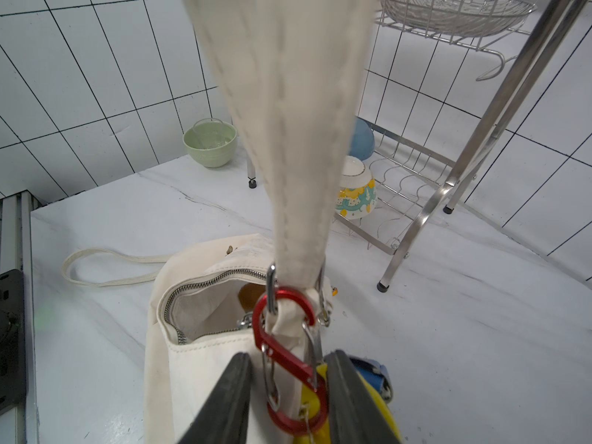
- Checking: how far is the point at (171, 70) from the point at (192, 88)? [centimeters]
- Straight line: 5.6 cm.
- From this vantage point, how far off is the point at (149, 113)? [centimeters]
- I'd say 54.9 cm.
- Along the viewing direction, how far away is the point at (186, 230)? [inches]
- Around 17.5 in.
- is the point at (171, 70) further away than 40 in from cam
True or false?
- False
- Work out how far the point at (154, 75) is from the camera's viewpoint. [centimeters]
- 51.4 cm or so.
